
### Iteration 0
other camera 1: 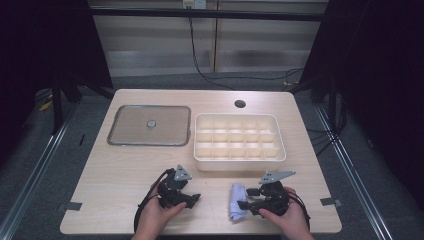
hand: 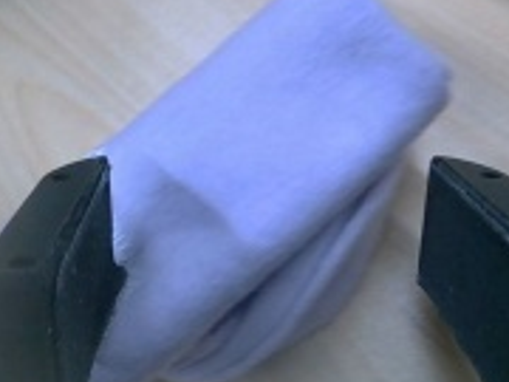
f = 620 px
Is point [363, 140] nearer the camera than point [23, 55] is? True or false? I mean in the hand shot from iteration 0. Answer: true

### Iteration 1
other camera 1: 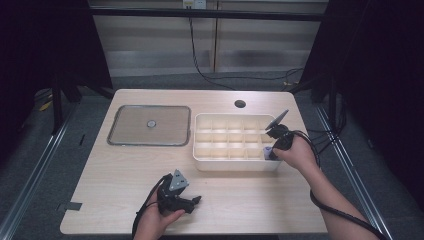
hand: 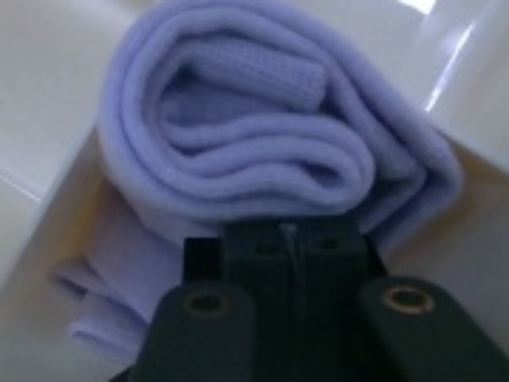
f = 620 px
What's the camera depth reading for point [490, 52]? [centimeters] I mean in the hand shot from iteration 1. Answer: 12.6 cm
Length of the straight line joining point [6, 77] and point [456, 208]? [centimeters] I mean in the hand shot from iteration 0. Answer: 13.6 cm

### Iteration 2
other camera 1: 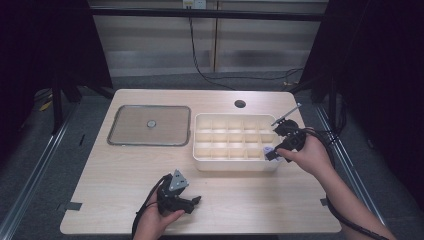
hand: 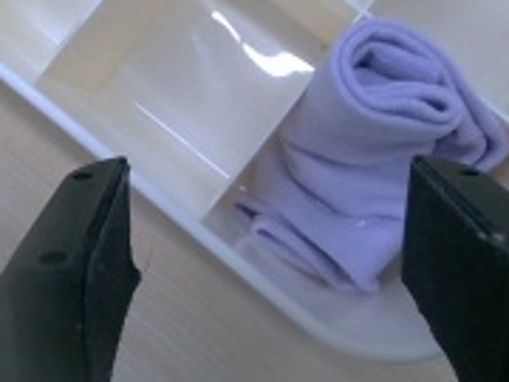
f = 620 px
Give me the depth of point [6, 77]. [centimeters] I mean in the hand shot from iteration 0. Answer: 17.2 cm
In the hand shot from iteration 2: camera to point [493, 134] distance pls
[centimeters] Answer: 15.8 cm
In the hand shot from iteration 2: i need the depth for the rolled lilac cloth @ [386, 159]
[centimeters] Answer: 15.9 cm
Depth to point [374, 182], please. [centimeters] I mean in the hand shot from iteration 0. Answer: 11.5 cm
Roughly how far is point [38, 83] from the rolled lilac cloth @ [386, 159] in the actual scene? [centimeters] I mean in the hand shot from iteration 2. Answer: 9.2 cm
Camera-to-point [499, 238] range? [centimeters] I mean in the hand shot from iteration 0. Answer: 7.7 cm
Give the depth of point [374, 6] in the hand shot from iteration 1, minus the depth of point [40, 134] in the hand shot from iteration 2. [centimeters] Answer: -8.0 cm
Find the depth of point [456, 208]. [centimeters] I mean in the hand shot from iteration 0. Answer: 8.7 cm
